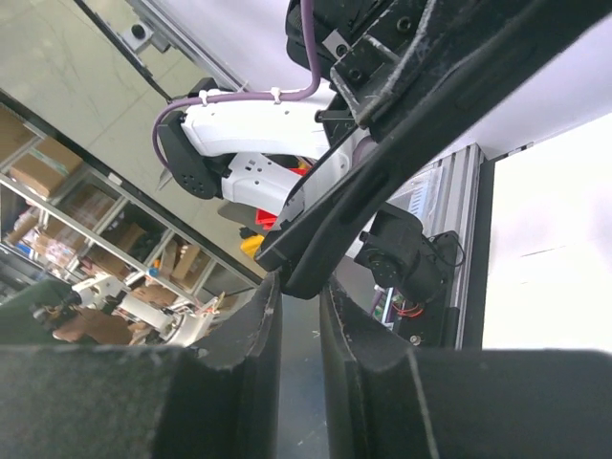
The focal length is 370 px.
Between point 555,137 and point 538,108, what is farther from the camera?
point 538,108

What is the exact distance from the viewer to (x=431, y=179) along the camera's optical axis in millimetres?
713

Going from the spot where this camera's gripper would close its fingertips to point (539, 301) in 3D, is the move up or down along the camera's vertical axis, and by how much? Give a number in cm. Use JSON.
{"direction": "down", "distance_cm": 5.6}

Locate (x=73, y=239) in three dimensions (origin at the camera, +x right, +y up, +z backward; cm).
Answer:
(-154.0, -3.4, -243.4)

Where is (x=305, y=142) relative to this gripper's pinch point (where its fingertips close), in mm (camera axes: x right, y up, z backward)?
(0, 101, -188)

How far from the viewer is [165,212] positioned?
2655mm

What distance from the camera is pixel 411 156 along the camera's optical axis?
0.299 feet

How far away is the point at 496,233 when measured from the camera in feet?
1.682

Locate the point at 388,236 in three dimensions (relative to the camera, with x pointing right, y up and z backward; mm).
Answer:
(99, -3, -456)

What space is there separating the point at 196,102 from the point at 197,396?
1.353 ft

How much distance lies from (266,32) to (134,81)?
2342 mm

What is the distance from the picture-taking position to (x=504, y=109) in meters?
0.621

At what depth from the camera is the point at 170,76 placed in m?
2.617

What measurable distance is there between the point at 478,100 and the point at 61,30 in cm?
310.6

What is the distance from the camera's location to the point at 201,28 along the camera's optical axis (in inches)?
27.47

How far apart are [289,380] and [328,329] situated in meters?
0.612

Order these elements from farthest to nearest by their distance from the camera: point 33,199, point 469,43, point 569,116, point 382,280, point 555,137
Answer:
point 33,199 > point 569,116 > point 555,137 > point 382,280 > point 469,43

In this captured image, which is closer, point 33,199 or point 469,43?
point 469,43

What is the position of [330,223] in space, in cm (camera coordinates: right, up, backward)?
(0.7, 0.3, -10.6)

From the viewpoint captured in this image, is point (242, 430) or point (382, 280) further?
point (382, 280)

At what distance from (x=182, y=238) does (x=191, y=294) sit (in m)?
0.408

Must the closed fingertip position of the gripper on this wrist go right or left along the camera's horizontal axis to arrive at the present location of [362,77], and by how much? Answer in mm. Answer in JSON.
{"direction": "right", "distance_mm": 25}

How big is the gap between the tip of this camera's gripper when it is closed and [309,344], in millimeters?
558

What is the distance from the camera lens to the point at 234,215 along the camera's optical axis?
2.170 m

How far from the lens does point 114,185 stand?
247.7 centimetres

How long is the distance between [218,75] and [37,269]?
263.7cm

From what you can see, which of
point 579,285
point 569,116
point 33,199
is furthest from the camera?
point 33,199
